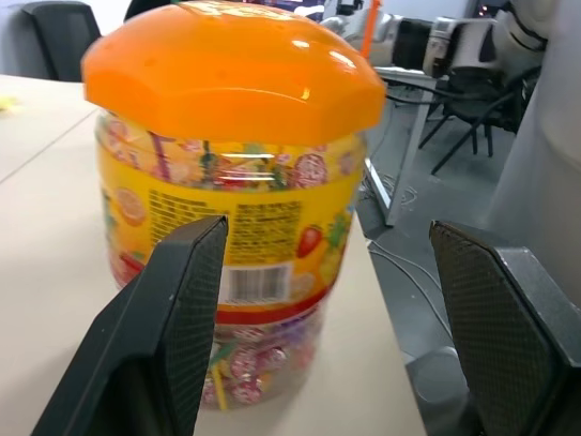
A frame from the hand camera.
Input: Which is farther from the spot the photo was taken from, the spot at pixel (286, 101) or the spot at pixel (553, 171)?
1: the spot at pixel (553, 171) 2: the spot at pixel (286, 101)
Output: 1
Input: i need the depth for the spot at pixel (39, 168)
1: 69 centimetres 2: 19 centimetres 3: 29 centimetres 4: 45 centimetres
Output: 4
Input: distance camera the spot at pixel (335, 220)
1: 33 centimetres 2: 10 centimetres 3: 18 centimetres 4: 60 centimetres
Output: 3
